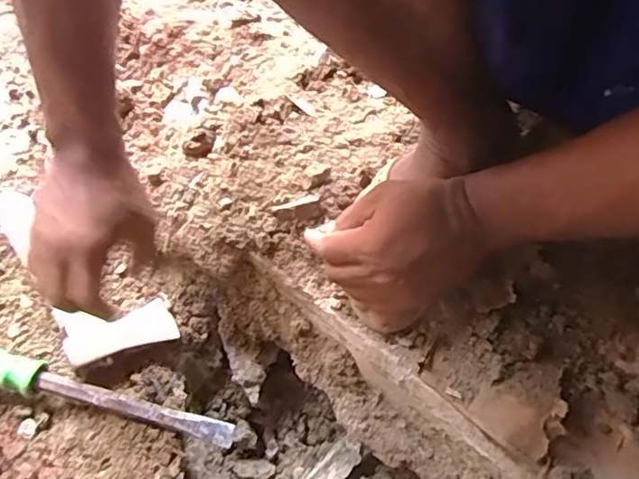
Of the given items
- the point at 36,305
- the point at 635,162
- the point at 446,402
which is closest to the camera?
the point at 635,162

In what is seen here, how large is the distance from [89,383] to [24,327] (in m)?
0.113

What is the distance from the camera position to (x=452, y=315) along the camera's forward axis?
0.470m

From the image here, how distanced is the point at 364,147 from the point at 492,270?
0.177 m

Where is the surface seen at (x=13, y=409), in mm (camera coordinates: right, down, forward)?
(-291, 163, 586)

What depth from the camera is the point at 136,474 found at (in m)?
0.537

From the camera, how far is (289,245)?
0.548 metres

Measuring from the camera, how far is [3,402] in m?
0.589

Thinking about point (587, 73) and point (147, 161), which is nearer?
point (587, 73)

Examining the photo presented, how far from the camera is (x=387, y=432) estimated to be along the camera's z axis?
0.524 metres

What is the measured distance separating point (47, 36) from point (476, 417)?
41.0 cm

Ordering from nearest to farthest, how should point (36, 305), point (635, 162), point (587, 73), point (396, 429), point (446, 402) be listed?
point (635, 162) < point (587, 73) < point (446, 402) < point (396, 429) < point (36, 305)

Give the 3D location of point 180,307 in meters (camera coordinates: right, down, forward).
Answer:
(-0.143, 0.071, 0.626)

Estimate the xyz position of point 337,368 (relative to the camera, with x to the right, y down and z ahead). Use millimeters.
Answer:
(17, 118, 541)

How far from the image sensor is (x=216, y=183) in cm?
59.7

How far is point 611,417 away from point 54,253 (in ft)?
1.442

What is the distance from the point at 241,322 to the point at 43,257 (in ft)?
0.653

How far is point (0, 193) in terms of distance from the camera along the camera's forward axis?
761mm

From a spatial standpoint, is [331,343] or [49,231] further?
[331,343]

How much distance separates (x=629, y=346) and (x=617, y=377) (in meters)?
0.026

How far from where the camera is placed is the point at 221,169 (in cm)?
60.1

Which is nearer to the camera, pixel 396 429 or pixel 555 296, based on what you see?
pixel 555 296

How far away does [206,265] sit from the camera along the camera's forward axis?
1.927 ft
